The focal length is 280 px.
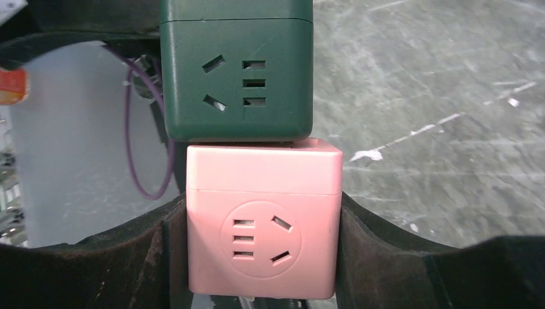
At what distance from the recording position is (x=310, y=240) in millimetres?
102

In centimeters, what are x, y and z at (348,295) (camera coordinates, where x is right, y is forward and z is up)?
(2.5, 9.8, -5.0)

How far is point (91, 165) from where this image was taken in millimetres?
468

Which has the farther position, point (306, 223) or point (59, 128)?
point (59, 128)

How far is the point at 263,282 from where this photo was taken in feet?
0.343

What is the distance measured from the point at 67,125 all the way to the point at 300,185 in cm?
56.5

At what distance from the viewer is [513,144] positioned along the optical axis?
0.244 metres

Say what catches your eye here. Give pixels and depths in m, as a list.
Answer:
- pink cube (263, 219): 0.102 m
- green cube (236, 71): 0.097 m

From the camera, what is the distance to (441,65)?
27.0 centimetres

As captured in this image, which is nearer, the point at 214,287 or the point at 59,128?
the point at 214,287

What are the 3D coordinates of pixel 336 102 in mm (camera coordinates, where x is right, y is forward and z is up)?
(66, 310, 56)

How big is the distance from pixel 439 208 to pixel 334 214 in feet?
0.694

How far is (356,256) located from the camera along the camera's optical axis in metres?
0.086

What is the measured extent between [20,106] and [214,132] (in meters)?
0.704

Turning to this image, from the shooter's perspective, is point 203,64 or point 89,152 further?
point 89,152

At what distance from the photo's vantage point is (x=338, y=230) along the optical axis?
108 mm

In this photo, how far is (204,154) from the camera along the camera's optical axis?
0.330 feet
